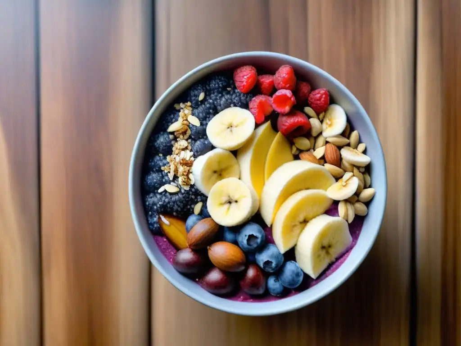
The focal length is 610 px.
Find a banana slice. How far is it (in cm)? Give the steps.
Pixel: (291, 184)
Opposite edges: (259, 206), (322, 166)
Apparent span = √((322 - 259)² + (206 - 166)²) = 75 px
Actual span ≈ 4.3 cm
Depth = focal length · actual span / apparent span = 610 · 4.3 / 75 = 35.0 cm
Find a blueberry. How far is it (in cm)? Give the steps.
Pixel: (269, 258)
Opposite edges: (262, 248), (277, 268)
Apparent span = √((277 - 262)² + (268 - 248)²) = 25 px
Actual span ≈ 1.5 cm
Depth = focal length · actual span / apparent span = 610 · 1.5 / 25 = 36.6 cm
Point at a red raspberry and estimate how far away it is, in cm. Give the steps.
Pixel: (293, 124)
Opposite edges: (277, 124), (310, 123)
Apparent span = √((310 - 277)² + (124 - 123)²) = 33 px
Actual span ≈ 1.9 cm
Depth = focal length · actual span / apparent span = 610 · 1.9 / 33 = 35.1 cm
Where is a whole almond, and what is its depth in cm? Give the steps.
Pixel: (227, 256)
Opposite edges: (208, 247), (244, 265)
Apparent span = √((244 - 208)² + (265 - 247)²) = 40 px
Actual span ≈ 2.4 cm
Depth = focal length · actual span / apparent span = 610 · 2.4 / 40 = 36.6 cm
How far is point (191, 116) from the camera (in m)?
0.36
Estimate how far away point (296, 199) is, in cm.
34.9
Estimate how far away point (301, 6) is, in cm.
39.6
